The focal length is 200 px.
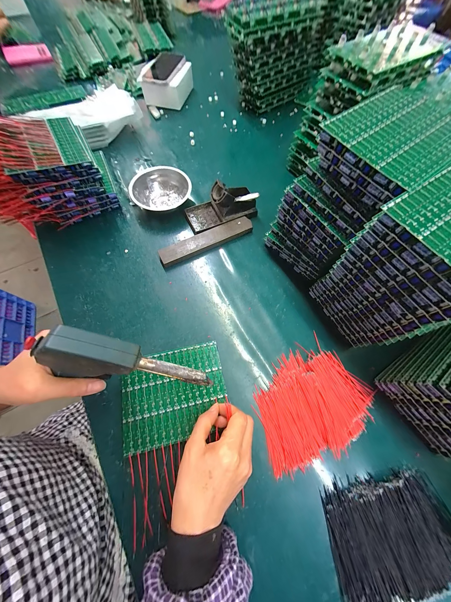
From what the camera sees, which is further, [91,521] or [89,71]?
[89,71]

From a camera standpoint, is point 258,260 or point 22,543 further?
point 258,260

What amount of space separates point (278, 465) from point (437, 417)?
21.3 cm

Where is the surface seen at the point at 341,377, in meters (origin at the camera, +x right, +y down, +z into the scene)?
(0.188, 0.124, 0.316)

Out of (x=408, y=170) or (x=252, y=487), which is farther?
(x=252, y=487)

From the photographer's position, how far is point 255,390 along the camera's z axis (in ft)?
1.017

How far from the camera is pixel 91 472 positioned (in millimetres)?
279

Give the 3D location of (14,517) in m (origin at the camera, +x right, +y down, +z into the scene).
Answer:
(-0.177, 0.181, 0.163)

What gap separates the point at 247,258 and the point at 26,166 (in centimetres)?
39.0

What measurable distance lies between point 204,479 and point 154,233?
415 mm

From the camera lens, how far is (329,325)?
368mm

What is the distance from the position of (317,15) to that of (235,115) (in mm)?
271

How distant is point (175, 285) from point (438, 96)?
55.2cm

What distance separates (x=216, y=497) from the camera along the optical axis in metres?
0.199

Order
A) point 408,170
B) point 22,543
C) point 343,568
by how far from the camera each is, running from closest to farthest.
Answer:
point 22,543, point 408,170, point 343,568

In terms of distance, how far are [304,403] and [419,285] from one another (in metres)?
0.209

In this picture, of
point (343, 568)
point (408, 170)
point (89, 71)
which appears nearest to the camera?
point (408, 170)

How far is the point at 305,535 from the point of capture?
24.7 centimetres

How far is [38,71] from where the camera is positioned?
64.0cm

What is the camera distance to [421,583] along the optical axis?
0.222 m

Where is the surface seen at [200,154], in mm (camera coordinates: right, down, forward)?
(-65, -386, 516)

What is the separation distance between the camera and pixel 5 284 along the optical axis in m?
1.052

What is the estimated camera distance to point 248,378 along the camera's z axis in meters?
0.318
